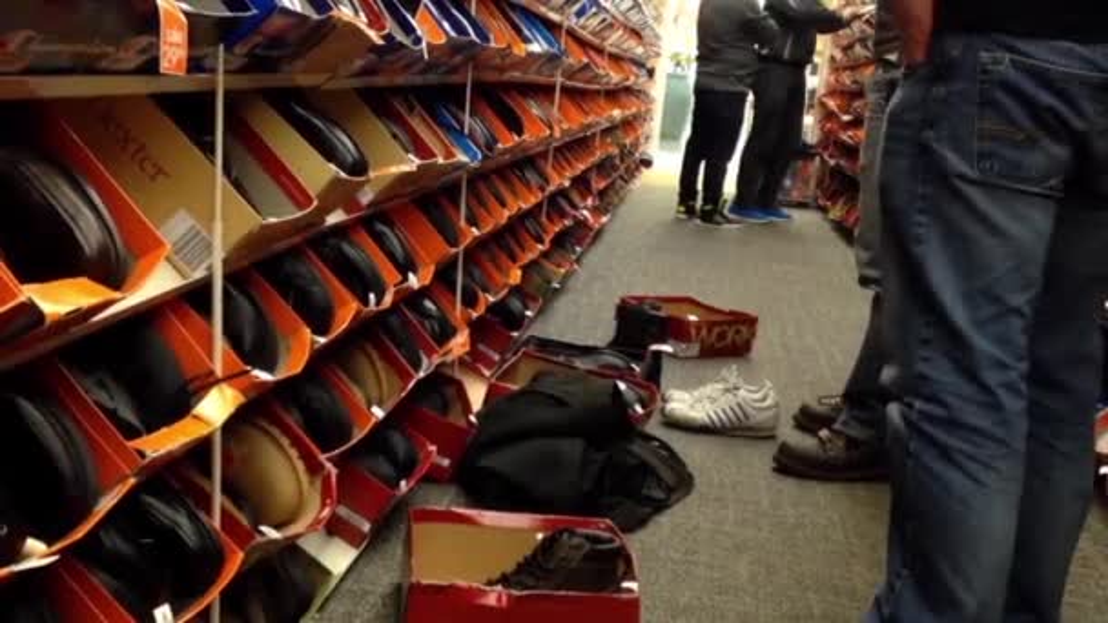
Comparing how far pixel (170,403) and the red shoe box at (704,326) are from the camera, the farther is the red shoe box at (704,326).
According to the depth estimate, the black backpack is 3.3 meters from the camera.
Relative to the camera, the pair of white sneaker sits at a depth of 3.9 meters.
